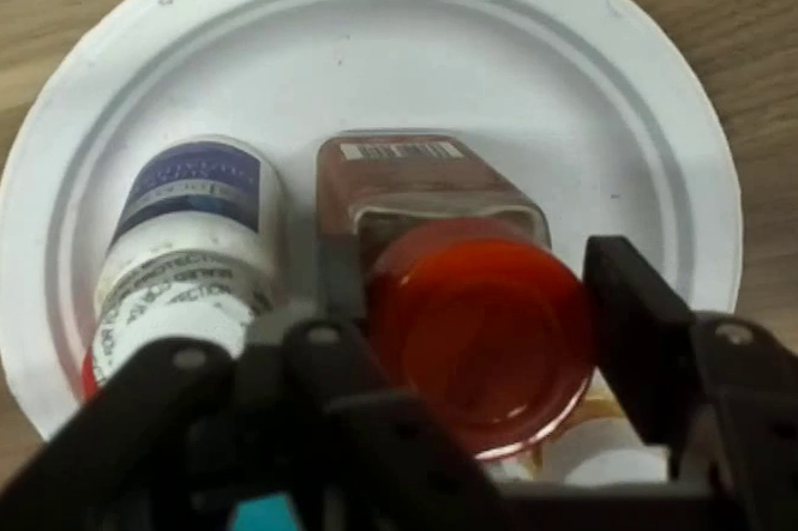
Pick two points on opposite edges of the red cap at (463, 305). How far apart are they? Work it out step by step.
Physical span ≈ 4.4 cm
Edge pixels: (398, 238), (569, 412)
Span in the image = √((569 - 398)² + (412 - 238)²) = 244 px
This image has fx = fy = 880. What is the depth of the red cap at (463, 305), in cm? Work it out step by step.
Depth = focal length · physical span / span in the image = 880 · 4.4 / 244 = 15.9 cm
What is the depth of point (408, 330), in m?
0.156
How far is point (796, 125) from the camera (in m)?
0.263
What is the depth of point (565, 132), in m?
0.260
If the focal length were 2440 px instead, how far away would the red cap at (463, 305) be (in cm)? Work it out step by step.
Depth = focal length · physical span / span in the image = 2440 · 4.4 / 244 = 44.0 cm
